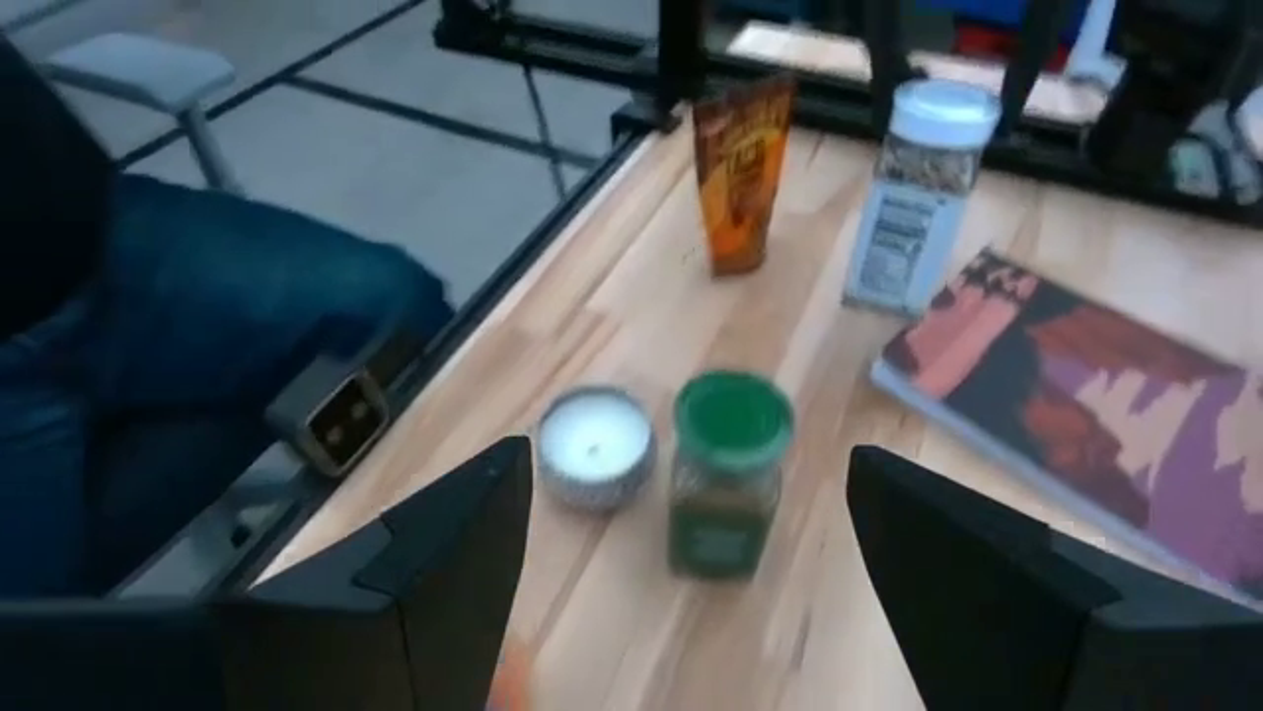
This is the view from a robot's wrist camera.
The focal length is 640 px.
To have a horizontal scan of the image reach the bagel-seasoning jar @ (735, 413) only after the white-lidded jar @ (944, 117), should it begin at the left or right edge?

right

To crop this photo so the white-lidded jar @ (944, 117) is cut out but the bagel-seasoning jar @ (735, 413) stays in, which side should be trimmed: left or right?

right

